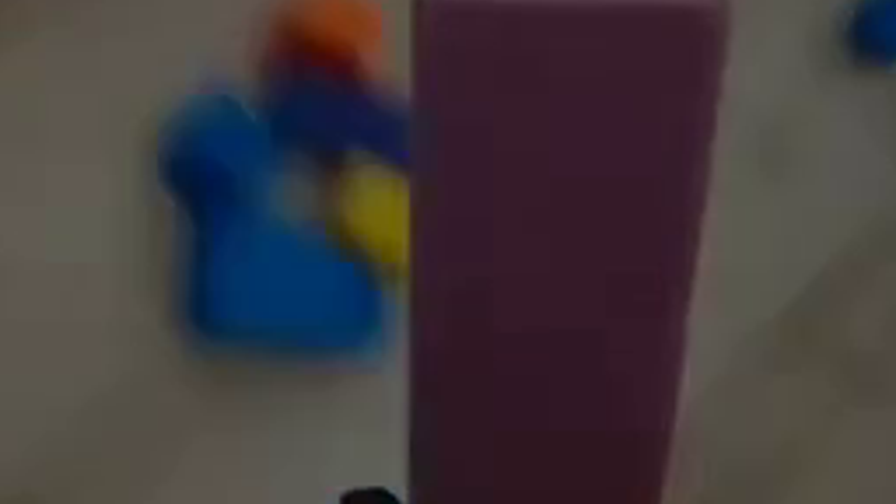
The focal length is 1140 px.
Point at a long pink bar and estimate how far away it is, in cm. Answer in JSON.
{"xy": [572, 12], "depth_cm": 5.3}
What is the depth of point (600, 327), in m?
0.061
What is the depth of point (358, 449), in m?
0.368
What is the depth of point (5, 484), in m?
0.322
